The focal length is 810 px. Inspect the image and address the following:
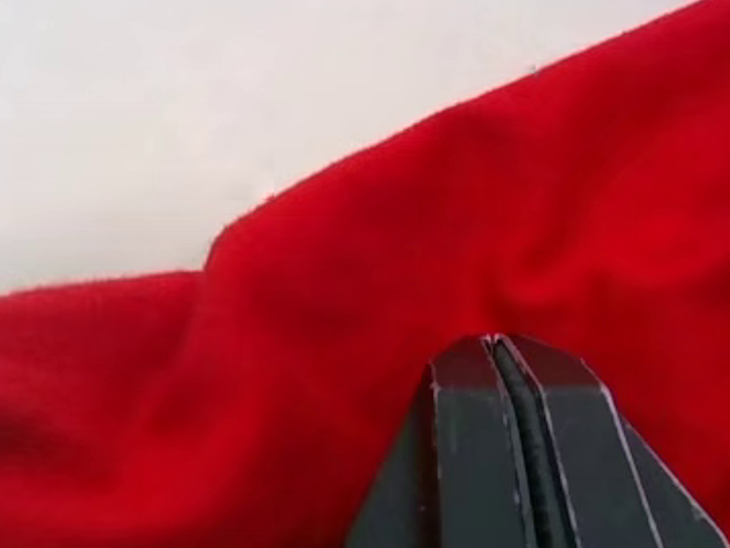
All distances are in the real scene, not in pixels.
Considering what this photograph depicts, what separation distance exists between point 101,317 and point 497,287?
0.05 metres

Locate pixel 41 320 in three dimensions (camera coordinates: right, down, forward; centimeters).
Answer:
(-3.2, 0.5, 8.1)

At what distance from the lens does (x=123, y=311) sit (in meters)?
0.08

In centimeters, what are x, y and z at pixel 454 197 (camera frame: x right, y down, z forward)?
(1.2, -1.0, 10.5)

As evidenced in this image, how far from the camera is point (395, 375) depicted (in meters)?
0.09

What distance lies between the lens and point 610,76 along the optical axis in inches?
4.58

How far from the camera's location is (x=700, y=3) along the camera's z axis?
0.412 ft

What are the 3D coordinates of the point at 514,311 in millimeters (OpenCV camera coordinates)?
(18, 5, 98)

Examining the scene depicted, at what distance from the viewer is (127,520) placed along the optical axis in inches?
2.77

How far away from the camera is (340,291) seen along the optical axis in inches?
3.66

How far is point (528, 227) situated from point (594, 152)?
0.02 m

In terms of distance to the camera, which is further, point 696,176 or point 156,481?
point 696,176

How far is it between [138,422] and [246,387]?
11 mm

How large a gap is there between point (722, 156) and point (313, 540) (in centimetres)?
7.7

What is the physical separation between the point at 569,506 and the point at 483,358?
0.073ft

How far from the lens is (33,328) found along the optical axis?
0.08m

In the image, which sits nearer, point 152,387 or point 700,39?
point 152,387

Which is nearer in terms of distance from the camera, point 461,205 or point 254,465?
point 254,465

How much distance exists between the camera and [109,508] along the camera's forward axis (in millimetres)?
71

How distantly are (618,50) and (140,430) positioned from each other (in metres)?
0.09

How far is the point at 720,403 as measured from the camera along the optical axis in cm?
8.9
